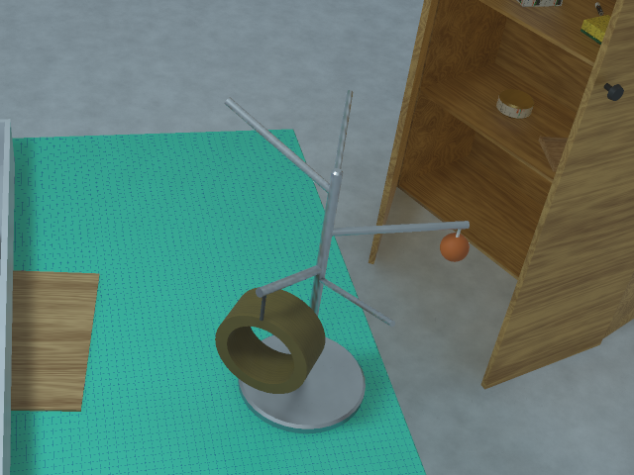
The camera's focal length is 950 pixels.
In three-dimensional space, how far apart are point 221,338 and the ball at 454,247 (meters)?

0.26

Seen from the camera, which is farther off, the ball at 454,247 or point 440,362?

point 440,362

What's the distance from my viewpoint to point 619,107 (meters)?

1.59

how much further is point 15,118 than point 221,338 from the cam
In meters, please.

1.56

